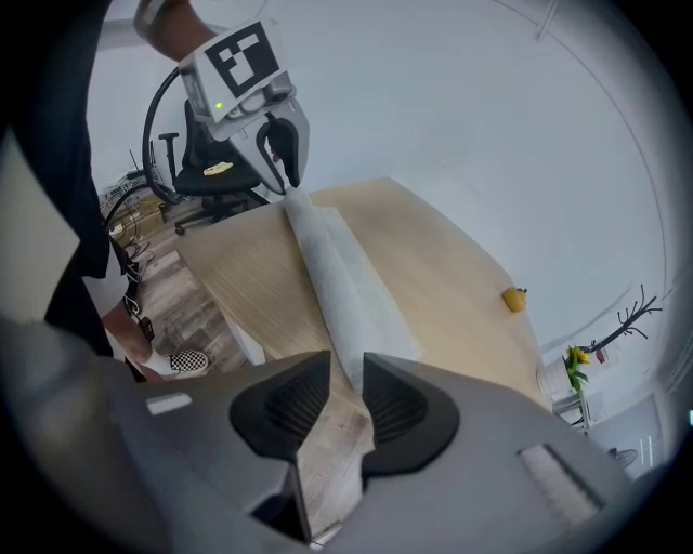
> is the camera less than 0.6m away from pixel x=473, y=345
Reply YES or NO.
YES
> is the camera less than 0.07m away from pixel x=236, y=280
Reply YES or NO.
NO
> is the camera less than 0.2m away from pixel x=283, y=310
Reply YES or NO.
YES
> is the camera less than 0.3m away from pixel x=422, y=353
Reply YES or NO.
YES
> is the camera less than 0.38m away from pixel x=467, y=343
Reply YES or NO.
YES
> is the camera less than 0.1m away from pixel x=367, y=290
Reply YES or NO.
NO
